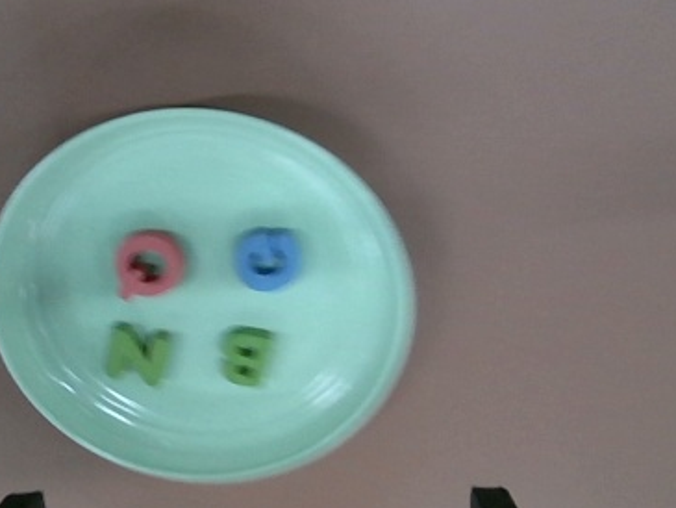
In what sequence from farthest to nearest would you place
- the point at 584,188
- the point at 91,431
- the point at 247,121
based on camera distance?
the point at 91,431 > the point at 584,188 > the point at 247,121

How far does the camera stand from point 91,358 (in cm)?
36.5

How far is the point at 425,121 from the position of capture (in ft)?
1.073

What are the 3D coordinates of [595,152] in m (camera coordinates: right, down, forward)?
(0.119, -0.047, 0.337)

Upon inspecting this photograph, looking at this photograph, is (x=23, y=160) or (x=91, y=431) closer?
(x=23, y=160)

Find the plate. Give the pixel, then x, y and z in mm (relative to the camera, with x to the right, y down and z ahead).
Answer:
(26, 219), at (-141, -16, 318)

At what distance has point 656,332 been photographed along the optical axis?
1.241 ft

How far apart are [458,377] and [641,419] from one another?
0.107 metres

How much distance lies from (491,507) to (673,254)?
0.869 feet

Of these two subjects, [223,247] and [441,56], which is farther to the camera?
[223,247]

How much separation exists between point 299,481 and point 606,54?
27.4 cm

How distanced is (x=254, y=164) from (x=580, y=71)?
15.1cm

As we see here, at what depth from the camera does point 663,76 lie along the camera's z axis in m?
0.323

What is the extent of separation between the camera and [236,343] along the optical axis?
0.361m

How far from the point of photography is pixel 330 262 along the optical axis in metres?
0.350

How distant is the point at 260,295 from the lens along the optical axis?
357 millimetres

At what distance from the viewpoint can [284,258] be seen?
1.124 ft

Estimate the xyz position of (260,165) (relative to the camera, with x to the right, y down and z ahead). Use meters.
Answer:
(-0.036, -0.040, 0.328)
